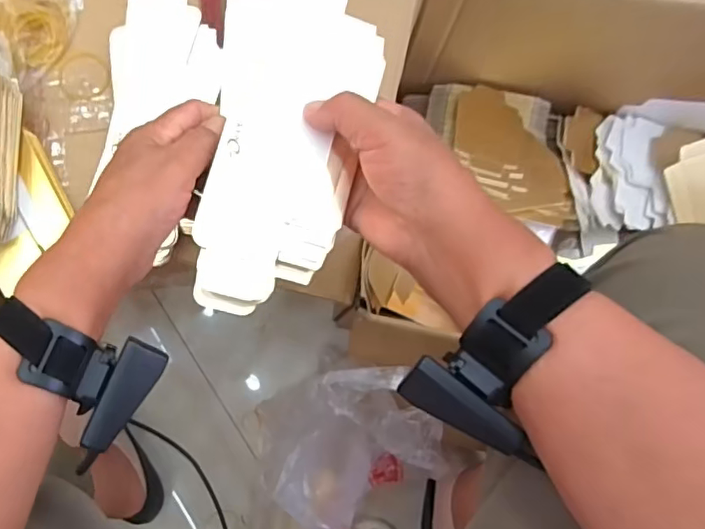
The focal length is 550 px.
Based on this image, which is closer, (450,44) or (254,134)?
(254,134)

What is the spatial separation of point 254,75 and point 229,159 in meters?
0.060

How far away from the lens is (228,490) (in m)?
0.721

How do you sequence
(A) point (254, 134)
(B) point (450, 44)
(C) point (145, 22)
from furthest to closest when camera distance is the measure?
1. (B) point (450, 44)
2. (C) point (145, 22)
3. (A) point (254, 134)

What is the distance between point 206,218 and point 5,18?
0.993ft

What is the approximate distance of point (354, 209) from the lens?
376 millimetres

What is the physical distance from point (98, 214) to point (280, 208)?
0.369ft

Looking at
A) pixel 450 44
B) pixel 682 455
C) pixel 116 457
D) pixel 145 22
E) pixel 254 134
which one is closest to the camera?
pixel 682 455

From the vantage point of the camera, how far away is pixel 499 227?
31.3cm

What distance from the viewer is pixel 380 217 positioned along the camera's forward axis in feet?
1.157

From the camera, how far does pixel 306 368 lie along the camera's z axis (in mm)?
755

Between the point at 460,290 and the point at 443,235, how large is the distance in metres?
0.031

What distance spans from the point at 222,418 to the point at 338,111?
1.741 ft

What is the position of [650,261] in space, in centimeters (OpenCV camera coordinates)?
(16.1, 0.0, 35.2)

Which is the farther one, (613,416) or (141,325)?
(141,325)

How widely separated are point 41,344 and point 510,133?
0.599m

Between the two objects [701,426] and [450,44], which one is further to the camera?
[450,44]

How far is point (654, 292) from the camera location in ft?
1.122

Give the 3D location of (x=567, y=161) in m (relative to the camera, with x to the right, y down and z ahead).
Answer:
(0.243, -0.118, 0.731)

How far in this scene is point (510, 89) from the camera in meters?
0.744

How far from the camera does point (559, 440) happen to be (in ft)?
0.961

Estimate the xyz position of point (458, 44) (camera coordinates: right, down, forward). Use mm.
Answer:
(108, -242, 672)

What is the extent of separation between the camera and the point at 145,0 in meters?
0.466
